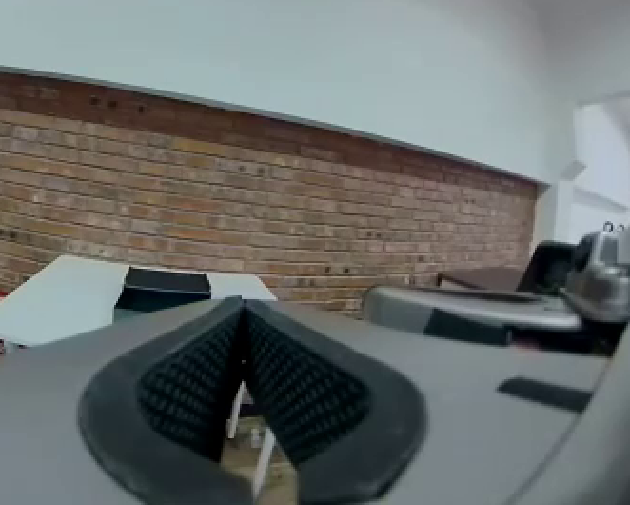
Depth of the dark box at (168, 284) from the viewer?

The camera depth at the dark box at (168, 284) is 75.4 cm.

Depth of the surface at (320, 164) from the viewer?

The camera depth at the surface at (320, 164) is 129.2 cm.

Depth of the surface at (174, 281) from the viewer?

The camera depth at the surface at (174, 281) is 79.3 cm.

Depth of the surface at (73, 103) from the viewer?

The camera depth at the surface at (73, 103) is 72.4 cm.

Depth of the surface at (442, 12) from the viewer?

The camera depth at the surface at (442, 12) is 136.6 cm.

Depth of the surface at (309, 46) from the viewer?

The camera depth at the surface at (309, 46) is 99.8 cm.

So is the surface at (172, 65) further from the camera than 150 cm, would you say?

no

